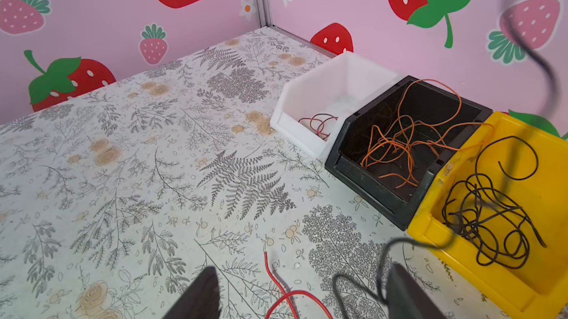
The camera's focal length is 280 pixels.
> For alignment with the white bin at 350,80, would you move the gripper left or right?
Right
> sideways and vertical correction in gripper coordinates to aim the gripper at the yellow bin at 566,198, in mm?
Right by 301 mm and down by 125 mm
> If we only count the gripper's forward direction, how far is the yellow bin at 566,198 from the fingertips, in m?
0.181 m
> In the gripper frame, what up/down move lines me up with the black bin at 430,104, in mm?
Down by 70 mm
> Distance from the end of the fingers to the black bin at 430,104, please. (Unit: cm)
36.4 cm
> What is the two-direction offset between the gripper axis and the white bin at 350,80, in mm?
Right by 93 mm and down by 77 mm
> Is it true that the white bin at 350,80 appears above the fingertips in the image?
Yes
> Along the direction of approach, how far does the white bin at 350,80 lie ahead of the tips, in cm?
42.5 cm
